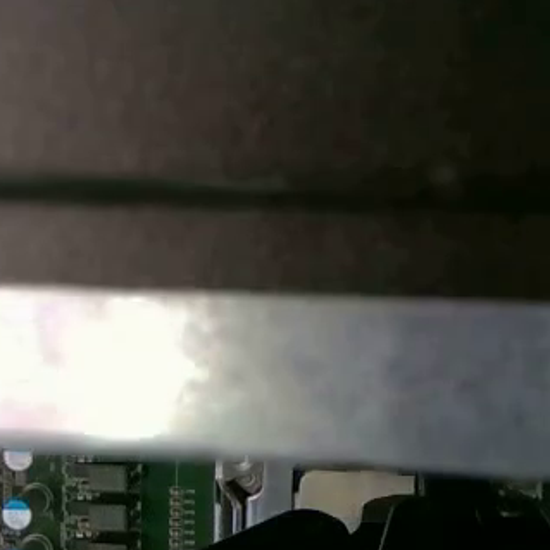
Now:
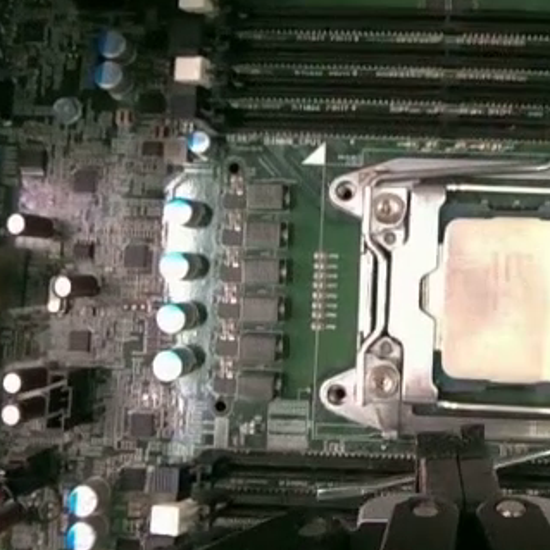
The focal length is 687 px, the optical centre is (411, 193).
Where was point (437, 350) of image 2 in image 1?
out of view
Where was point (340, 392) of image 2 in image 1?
out of view
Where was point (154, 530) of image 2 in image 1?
out of view
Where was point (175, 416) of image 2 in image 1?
out of view
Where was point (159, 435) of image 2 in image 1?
out of view
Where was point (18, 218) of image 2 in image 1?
out of view
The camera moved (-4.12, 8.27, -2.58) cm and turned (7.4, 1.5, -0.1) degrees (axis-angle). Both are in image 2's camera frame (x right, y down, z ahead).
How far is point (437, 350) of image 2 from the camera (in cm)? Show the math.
In image 1: out of view, so can't triangulate
Depth ≈ 18.2 cm
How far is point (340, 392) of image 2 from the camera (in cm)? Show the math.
In image 1: out of view, so can't triangulate
Depth ≈ 18.7 cm
